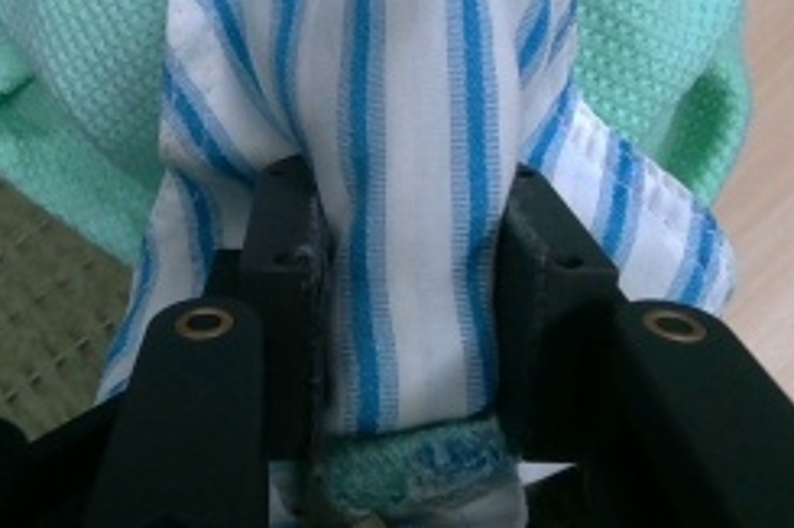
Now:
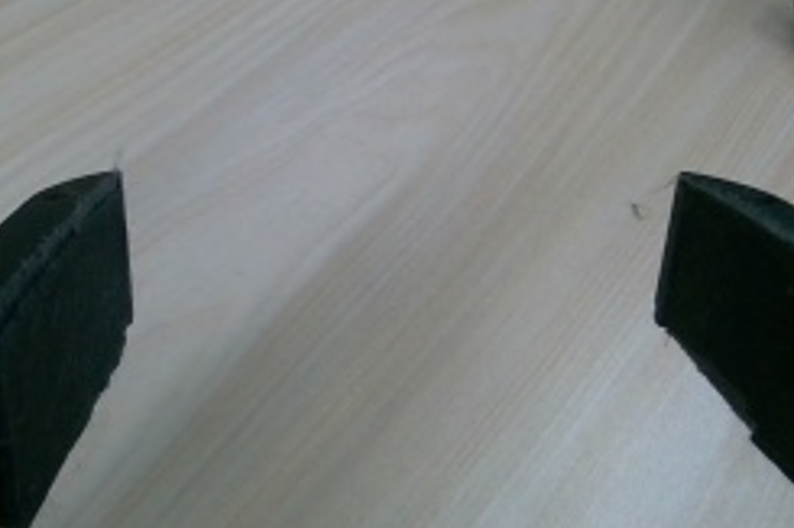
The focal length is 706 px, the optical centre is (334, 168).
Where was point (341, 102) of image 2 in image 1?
out of view
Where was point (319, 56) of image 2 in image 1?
out of view
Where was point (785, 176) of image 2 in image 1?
out of view
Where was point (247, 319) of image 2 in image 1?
hidden
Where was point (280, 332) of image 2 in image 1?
hidden
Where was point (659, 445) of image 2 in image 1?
out of view
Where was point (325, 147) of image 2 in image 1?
out of view
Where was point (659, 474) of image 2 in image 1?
out of view
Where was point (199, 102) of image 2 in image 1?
out of view
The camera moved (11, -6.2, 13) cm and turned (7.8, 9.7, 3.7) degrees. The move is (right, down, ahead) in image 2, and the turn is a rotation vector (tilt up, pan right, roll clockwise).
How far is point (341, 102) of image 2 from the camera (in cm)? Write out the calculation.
Same point in image 1: out of view, so can't triangulate
Depth ~ 24.0 cm
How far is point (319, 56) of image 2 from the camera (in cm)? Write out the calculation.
Same point in image 1: out of view, so can't triangulate
Depth ~ 24.7 cm
